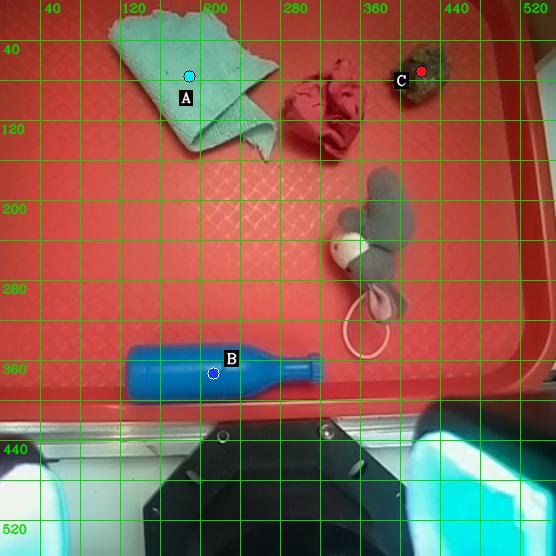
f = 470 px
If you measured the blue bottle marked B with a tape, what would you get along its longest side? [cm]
close to 10.8 cm
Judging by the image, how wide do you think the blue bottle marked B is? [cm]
3.0 cm
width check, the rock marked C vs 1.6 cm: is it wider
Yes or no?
Yes.
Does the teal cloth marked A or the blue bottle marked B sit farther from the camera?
The more distant is the teal cloth.
